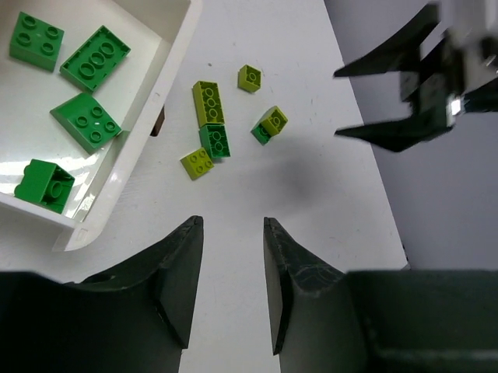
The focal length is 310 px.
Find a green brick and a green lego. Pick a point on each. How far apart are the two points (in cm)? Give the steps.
Green brick: pixel (83, 118), depth ≈ 25.5 cm
Green lego: pixel (36, 40), depth ≈ 24.3 cm
Offset across the image ≈ 6.8 cm
Depth offset = 25.5 - 24.3 = 1.2 cm
Straight-line distance = √(offset across the image² + depth offset²) = √(6.8² + 1.2²) = 6.9 cm
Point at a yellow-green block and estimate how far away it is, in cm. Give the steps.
Position in the image: (198, 163)
Opposite edges: (186, 170), (208, 157)
Size in the image = √((208 - 186)² + (170 - 157)²) = 26 px
Real size ≈ 3.6 cm
Depth = focal length · real size / size in the image = 310 · 3.6 / 26 = 42.9 cm
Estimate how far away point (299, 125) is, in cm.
57.6
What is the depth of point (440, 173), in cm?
67.2
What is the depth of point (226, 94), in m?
0.49
